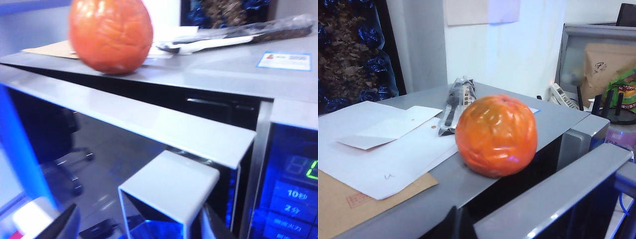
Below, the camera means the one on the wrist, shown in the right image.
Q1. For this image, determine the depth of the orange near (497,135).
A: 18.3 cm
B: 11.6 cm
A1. A: 18.3 cm

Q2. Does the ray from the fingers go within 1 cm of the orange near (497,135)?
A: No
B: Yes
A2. A: No

